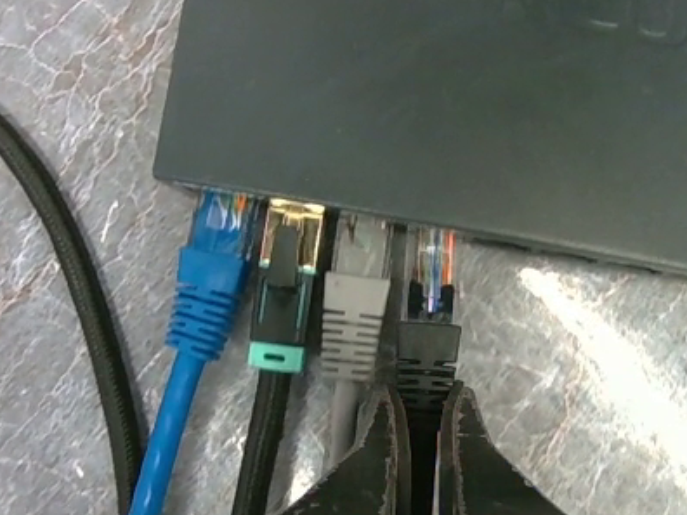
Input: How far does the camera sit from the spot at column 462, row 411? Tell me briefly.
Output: Approximately 124 mm.
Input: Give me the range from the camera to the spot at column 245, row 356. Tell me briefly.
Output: Maybe 159 mm.
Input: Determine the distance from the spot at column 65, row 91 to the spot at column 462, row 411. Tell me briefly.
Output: 117 mm
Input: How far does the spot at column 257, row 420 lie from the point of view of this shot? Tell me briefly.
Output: Roughly 142 mm.
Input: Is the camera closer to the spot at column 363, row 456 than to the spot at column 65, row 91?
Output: Yep
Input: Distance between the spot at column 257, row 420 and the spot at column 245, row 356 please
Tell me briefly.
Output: They're about 21 mm apart.
